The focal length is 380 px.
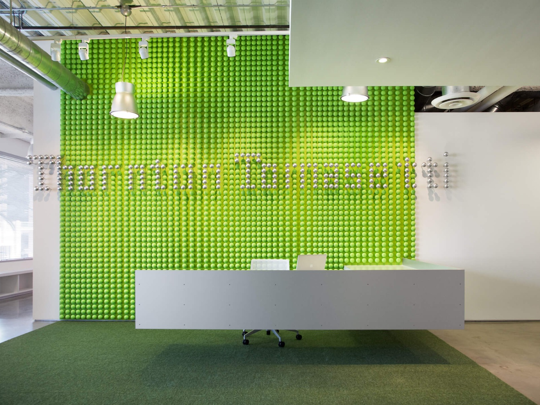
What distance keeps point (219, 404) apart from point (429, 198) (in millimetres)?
4494

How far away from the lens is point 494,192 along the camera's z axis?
20.0 feet

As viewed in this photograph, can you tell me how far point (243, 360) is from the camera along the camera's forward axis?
421 centimetres

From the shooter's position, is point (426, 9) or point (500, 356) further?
point (500, 356)

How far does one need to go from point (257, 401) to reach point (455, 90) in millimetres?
4446

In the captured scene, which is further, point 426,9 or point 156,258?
point 156,258

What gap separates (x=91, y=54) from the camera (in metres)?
6.34

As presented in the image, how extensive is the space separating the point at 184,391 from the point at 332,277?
1.89m

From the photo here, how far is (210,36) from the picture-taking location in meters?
5.99

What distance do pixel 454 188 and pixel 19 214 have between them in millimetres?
9959

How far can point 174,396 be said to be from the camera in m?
3.33

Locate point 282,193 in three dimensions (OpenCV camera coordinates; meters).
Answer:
(0.20, -0.14, 6.06)

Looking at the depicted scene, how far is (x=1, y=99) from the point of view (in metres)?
7.89

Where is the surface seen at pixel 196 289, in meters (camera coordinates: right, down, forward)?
(-0.81, 0.97, 4.20)

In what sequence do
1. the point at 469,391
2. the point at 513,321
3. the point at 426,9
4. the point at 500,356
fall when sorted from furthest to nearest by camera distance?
1. the point at 513,321
2. the point at 500,356
3. the point at 469,391
4. the point at 426,9

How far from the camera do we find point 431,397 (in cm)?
334

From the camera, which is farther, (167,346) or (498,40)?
(167,346)

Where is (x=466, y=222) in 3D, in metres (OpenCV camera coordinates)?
(3.13, 0.32, 6.07)

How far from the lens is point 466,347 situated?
15.5ft

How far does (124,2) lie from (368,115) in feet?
13.0

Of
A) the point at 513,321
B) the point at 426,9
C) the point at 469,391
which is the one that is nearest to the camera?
the point at 426,9

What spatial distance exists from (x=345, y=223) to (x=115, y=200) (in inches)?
147

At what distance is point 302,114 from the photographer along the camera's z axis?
6.17 metres
